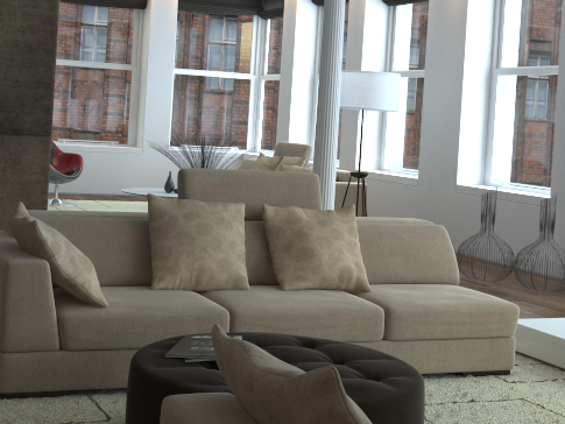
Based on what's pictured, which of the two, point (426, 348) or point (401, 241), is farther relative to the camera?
point (401, 241)

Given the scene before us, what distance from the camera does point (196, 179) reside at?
206 inches

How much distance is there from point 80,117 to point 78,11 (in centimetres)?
150

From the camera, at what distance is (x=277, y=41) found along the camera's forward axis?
49.4ft

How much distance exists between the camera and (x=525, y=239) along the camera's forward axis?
940cm

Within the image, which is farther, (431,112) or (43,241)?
(431,112)

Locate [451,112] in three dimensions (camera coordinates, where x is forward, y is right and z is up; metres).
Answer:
(10.44, 1.70, 1.01)

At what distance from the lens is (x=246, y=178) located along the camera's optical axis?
535 centimetres

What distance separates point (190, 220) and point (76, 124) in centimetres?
987

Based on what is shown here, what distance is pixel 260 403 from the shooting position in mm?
2098

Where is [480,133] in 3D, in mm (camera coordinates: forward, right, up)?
(10417, 1978, 792)

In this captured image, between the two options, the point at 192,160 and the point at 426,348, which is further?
the point at 192,160

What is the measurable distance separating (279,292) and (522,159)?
5.54 m

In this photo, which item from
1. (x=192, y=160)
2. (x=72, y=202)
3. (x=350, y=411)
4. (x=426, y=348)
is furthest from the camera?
(x=192, y=160)

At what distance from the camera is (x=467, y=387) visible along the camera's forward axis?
4.99 metres

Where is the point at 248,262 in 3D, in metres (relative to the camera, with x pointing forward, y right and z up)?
(5.20, -0.17, -0.25)

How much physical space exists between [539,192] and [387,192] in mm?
2183

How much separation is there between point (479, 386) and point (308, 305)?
0.93 meters

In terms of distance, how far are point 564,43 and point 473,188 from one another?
1782 mm

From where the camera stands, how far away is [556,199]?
8.21 meters

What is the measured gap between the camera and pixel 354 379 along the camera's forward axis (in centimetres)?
356

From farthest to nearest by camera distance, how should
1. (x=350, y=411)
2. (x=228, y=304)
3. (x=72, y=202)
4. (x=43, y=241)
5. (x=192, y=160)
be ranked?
(x=192, y=160) → (x=72, y=202) → (x=228, y=304) → (x=43, y=241) → (x=350, y=411)

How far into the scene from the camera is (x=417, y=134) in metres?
11.6
